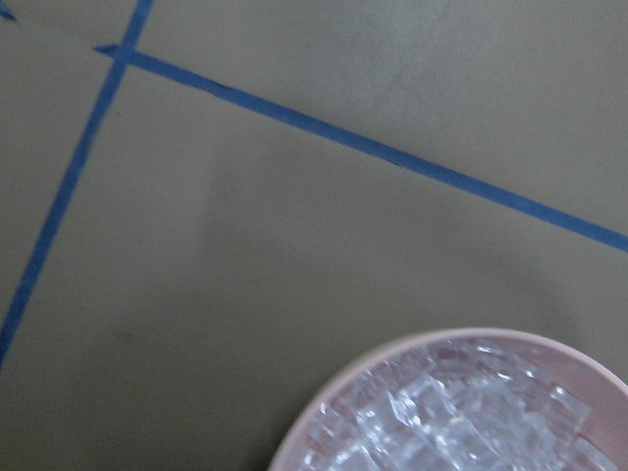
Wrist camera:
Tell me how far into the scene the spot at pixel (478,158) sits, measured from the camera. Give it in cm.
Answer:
Roughly 30.2 cm
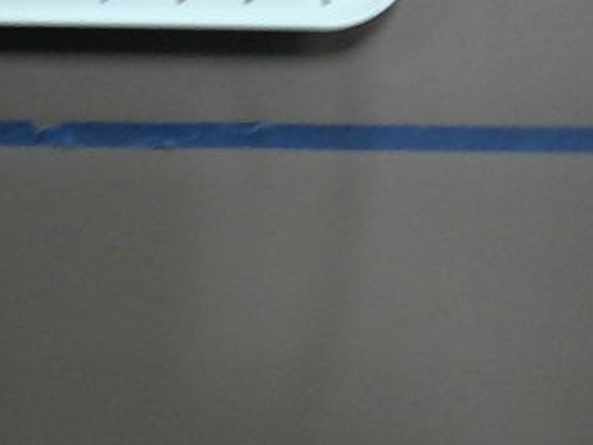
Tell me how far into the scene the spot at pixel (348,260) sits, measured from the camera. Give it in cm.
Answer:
Roughly 31.7 cm
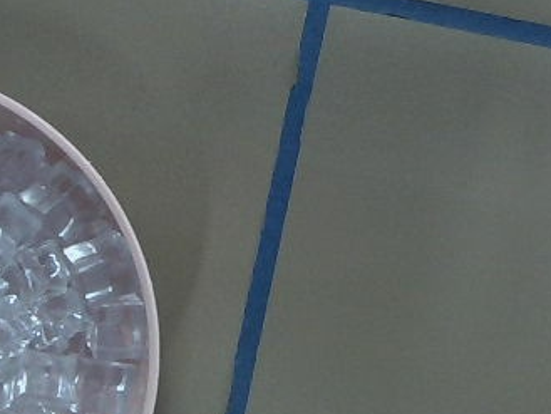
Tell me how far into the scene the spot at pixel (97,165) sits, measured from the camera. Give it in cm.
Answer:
Roughly 36.2 cm
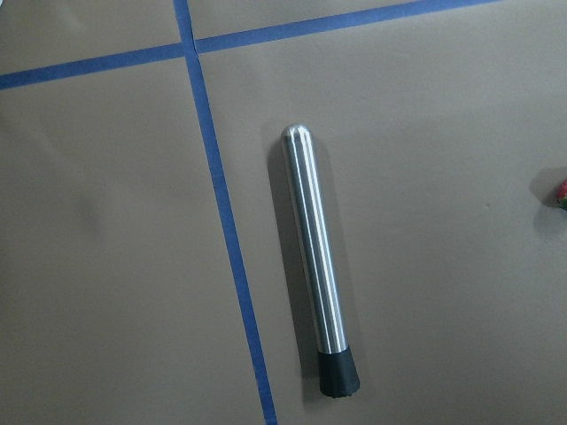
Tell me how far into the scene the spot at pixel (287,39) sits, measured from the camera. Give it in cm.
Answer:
Roughly 30.1 cm
